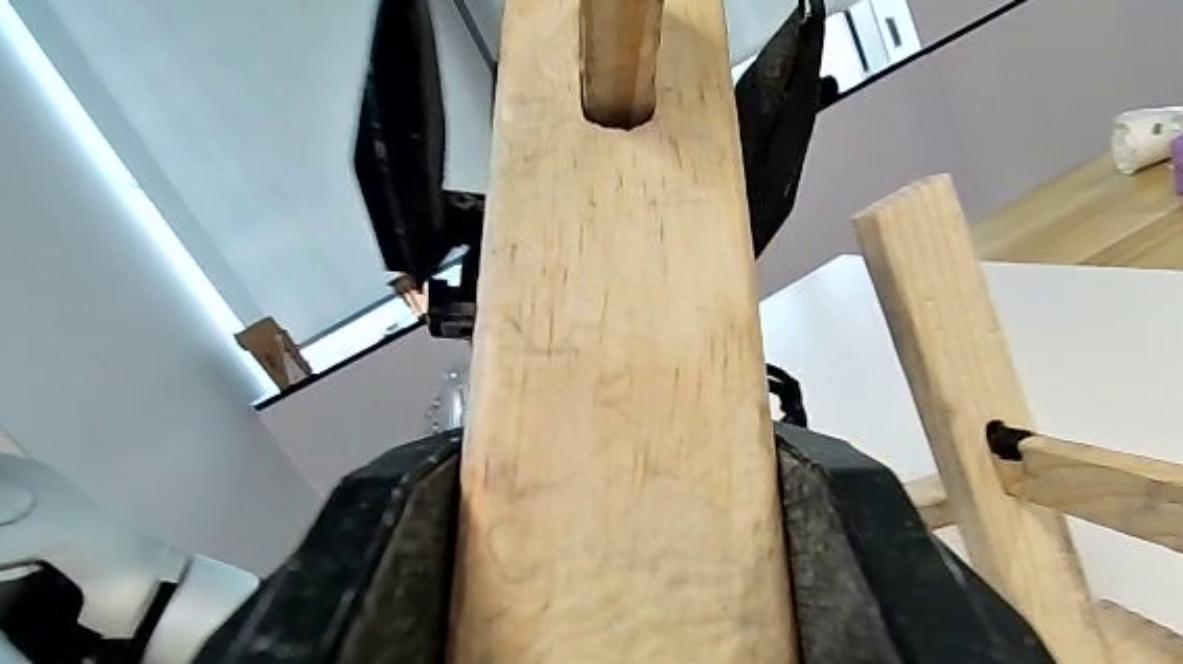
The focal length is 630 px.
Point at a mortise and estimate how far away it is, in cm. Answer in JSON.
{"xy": [623, 26], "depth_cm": 9.0}
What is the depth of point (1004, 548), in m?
0.24
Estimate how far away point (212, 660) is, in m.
0.06
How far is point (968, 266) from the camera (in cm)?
23.4
